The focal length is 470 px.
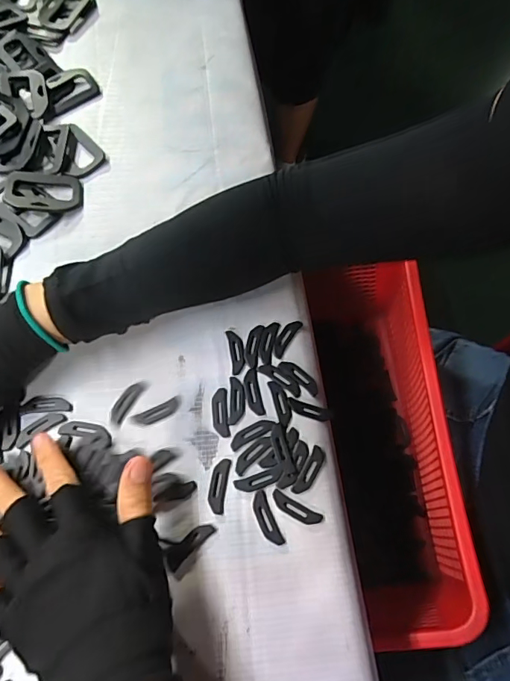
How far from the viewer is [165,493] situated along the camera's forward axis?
0.309m

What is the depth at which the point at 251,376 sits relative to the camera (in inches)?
13.73

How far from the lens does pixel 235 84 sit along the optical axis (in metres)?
0.488

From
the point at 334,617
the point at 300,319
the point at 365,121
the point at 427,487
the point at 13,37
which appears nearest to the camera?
the point at 334,617

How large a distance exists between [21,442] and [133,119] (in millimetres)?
320

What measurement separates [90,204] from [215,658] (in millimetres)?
353

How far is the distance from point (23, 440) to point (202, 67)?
16.11 inches

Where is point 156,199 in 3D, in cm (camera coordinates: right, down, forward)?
(-8.7, -12.4, 41.7)

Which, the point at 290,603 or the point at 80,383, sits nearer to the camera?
the point at 290,603

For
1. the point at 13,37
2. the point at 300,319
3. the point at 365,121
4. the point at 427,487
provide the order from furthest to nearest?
the point at 365,121, the point at 13,37, the point at 427,487, the point at 300,319

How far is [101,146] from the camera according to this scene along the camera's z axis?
44.1 cm

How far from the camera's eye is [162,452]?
0.322 meters

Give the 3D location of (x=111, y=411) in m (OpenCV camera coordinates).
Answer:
(-0.102, 0.050, 0.334)

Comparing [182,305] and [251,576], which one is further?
[182,305]

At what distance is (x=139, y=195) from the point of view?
418 mm

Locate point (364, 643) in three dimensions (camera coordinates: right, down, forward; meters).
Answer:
(0.066, 0.181, 0.282)

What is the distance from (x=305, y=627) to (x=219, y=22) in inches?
23.45

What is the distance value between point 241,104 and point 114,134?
128 mm

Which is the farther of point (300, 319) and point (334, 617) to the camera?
point (300, 319)

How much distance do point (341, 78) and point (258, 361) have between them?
1.293m

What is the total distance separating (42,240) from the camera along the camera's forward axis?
398 mm

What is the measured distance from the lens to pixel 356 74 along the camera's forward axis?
4.539 feet

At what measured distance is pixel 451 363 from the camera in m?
0.524
